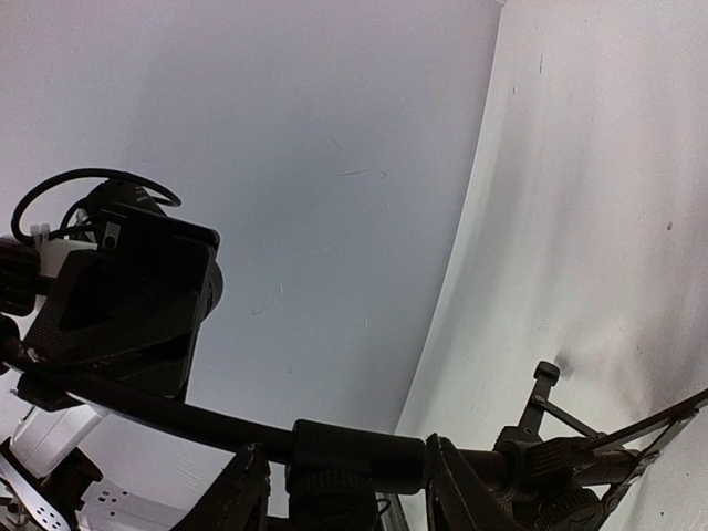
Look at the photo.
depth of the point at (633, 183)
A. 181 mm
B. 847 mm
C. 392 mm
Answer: A.
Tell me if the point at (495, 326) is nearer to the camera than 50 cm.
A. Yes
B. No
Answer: A.
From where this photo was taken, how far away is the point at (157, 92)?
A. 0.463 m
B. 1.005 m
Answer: A.
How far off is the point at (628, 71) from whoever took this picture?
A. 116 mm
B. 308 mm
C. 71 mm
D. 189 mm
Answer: D.
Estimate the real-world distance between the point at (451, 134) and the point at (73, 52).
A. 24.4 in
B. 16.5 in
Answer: A.
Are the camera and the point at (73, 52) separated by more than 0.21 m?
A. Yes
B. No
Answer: A.
